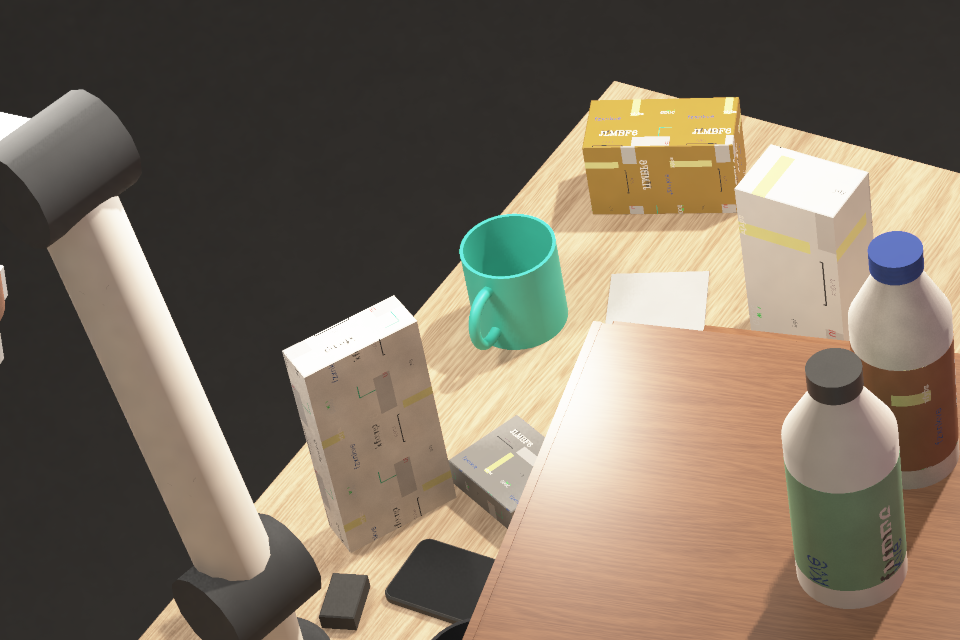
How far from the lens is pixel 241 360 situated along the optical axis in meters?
3.849

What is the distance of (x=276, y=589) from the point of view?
84.43 inches

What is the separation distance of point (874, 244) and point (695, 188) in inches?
39.73

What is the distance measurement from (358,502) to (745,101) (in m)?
1.885

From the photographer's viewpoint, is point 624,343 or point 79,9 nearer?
point 624,343

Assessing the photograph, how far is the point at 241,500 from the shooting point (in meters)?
2.115

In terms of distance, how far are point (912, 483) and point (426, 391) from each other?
0.709 m

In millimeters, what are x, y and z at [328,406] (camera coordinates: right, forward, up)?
(-118, 2247, -68)

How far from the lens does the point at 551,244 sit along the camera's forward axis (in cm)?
249.2

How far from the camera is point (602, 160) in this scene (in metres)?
2.569

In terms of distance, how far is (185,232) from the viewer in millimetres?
4062

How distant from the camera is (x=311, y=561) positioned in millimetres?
2162

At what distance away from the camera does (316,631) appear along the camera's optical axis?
224.9 centimetres

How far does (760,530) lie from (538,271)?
0.829 meters

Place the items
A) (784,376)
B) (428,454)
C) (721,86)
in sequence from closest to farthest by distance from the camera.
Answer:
1. (784,376)
2. (428,454)
3. (721,86)

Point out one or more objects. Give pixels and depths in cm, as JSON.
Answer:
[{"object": "bottle", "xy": [844, 486], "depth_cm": 152.6}]

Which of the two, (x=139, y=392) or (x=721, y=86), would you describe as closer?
(x=139, y=392)

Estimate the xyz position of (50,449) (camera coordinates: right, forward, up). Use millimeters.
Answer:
(-564, 3778, -170)
